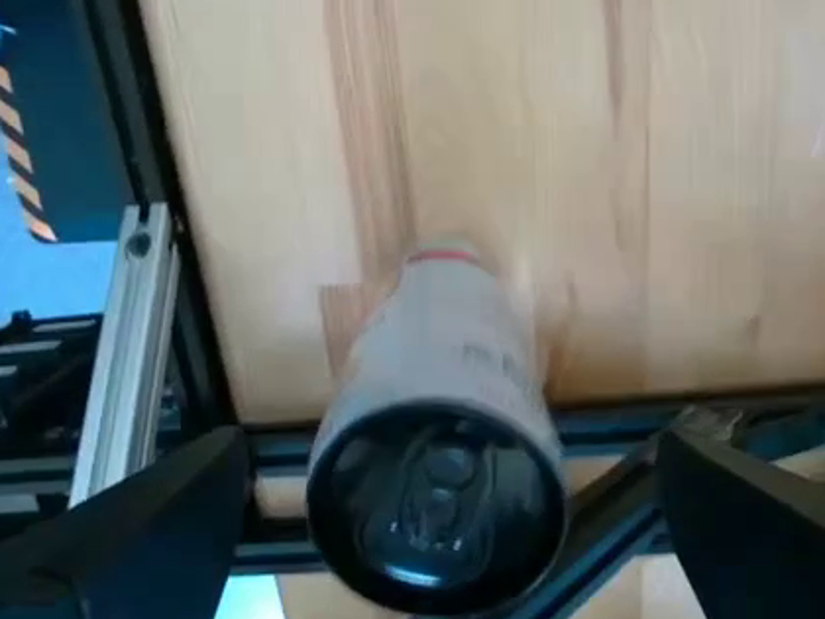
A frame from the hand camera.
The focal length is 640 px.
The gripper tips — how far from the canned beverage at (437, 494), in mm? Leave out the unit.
25

